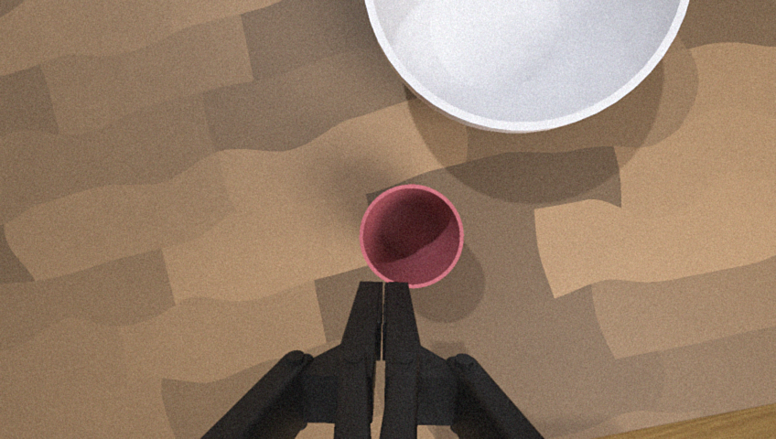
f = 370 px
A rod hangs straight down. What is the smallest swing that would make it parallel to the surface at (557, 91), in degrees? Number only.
40
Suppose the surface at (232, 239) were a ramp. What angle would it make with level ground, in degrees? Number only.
0
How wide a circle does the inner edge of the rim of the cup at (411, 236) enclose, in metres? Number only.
0.048
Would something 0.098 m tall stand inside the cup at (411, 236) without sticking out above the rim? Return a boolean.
false
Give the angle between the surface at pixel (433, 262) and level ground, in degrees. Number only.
83
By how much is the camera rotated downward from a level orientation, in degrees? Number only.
87
